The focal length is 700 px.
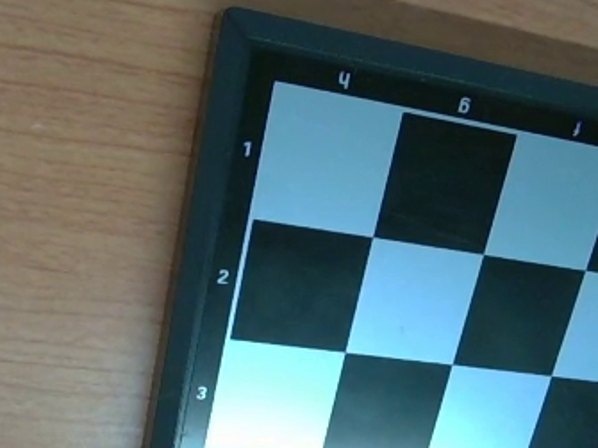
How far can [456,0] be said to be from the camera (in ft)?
0.63

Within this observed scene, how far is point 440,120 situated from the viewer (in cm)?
17.8

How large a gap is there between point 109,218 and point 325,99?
6.2 cm

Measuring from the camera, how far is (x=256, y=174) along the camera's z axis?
0.556 feet

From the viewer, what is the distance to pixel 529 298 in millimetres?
195

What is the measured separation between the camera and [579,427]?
0.686 ft

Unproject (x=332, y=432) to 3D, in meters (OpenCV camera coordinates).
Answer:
(0.009, 0.057, 0.189)

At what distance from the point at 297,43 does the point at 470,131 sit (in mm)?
49

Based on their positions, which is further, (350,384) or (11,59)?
(350,384)

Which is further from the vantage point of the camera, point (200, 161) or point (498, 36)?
point (498, 36)

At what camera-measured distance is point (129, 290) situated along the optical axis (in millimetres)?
183

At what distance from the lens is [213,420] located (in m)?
0.18

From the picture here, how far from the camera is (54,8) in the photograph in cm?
16.5

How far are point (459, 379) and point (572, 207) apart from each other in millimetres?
55

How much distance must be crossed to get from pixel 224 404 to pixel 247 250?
0.04 meters

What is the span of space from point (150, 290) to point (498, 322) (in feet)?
0.31

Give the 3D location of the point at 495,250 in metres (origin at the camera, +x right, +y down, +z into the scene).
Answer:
(0.051, 0.007, 0.190)

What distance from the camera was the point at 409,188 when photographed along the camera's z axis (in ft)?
0.59

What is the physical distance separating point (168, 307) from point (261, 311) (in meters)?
0.03

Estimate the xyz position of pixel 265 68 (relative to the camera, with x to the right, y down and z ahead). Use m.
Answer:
(-0.008, -0.035, 0.165)
